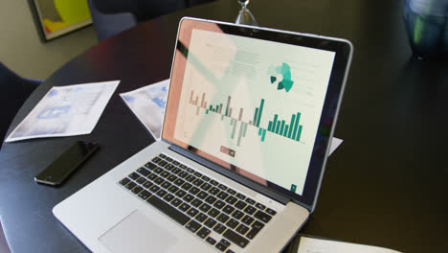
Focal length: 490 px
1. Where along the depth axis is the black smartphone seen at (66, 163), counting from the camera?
90.1 centimetres
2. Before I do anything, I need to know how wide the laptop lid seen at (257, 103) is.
28.8 centimetres
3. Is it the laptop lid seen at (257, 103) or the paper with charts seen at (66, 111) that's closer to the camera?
the laptop lid
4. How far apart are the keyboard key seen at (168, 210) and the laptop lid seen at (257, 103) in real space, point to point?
21.7 centimetres
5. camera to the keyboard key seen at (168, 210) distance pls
75.2 centimetres
